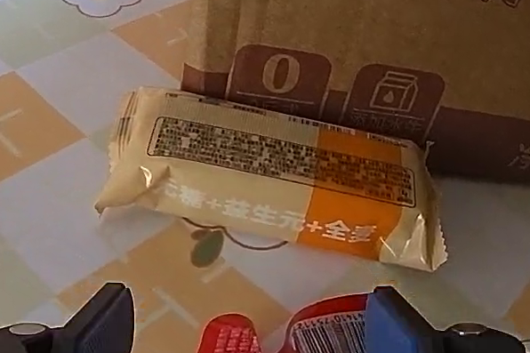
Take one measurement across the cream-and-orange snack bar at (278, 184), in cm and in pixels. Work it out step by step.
Actual size ≈ 4.5 cm
Edge pixels: (269, 241), (291, 117)
Size in pixels = √((291 − 269)² + (241 − 117)²) = 126 px
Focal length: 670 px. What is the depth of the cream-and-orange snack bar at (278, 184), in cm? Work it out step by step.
Distance = focal length × actual size ÷ size in pixels = 670 × 4.5 ÷ 126 = 23.9 cm
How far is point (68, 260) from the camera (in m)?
0.219
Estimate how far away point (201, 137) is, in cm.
23.2
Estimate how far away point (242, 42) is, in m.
0.234
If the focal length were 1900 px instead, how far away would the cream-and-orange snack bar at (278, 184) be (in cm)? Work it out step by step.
Distance = focal length × actual size ÷ size in pixels = 1900 × 4.5 ÷ 126 = 67.9 cm
